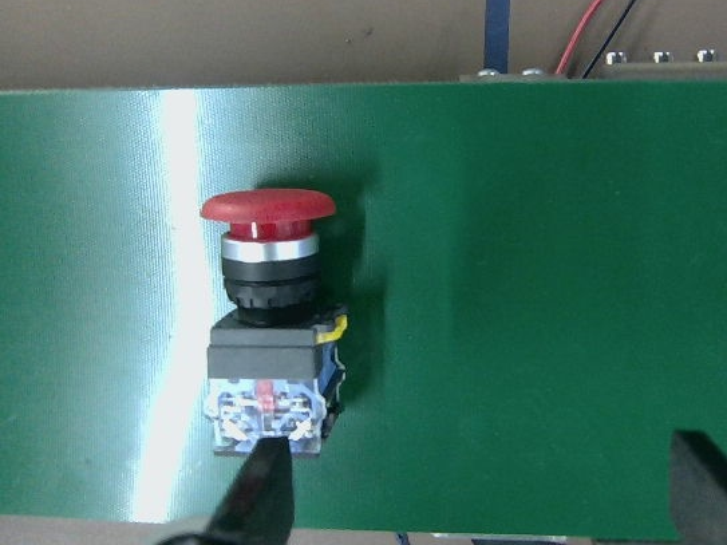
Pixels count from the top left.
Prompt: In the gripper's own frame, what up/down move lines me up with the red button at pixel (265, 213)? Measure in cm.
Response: up: 5.9

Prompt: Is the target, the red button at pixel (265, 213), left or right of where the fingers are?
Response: left

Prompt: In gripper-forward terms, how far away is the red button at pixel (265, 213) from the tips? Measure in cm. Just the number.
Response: 2.8

